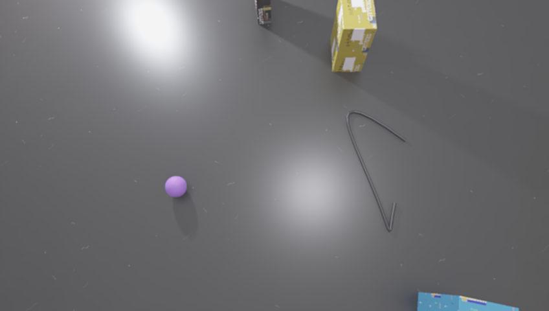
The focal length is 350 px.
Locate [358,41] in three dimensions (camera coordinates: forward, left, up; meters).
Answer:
(0.728, -0.177, 0.238)

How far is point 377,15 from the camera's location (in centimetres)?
88.7

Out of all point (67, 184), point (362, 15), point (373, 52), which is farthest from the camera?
point (373, 52)

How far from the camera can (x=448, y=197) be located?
0.726 meters

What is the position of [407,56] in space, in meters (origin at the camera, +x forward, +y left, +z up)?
(0.845, -0.324, 0.242)

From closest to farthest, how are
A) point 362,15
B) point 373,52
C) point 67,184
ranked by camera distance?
point 362,15
point 67,184
point 373,52

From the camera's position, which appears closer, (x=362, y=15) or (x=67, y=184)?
(x=362, y=15)

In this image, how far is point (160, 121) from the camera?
797 millimetres

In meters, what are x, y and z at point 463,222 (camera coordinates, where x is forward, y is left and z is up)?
(0.708, -0.386, -0.137)

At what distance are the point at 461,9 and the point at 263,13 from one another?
0.510m

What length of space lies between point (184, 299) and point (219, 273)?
8.1 centimetres

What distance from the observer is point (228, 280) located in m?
0.678

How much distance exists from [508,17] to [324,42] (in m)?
0.474

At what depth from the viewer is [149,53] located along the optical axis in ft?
2.824

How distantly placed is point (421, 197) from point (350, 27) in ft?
1.238

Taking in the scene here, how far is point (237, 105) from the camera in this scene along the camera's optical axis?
807 mm

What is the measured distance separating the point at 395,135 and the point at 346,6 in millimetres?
294

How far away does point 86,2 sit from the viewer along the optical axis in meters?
0.918

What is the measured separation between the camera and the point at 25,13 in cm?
90.9

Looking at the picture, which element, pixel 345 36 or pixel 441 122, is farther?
pixel 441 122

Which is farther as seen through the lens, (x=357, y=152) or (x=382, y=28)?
(x=382, y=28)

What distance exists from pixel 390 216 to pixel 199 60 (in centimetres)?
57.0

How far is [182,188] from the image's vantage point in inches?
27.96
